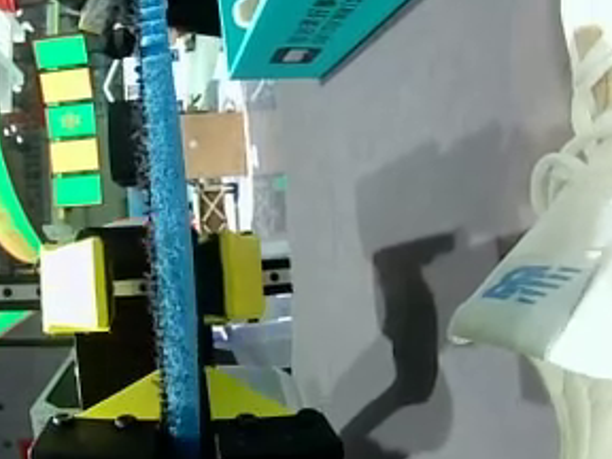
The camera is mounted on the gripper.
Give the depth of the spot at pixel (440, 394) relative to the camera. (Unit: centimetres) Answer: approximately 41.0 centimetres
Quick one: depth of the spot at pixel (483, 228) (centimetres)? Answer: approximately 34.6 centimetres
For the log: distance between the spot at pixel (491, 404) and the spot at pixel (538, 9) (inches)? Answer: approximately 11.5 inches
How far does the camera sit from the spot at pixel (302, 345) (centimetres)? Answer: approximately 86.2 centimetres
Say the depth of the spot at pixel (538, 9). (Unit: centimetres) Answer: approximately 24.6 centimetres
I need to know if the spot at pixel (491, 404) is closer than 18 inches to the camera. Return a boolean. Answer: true
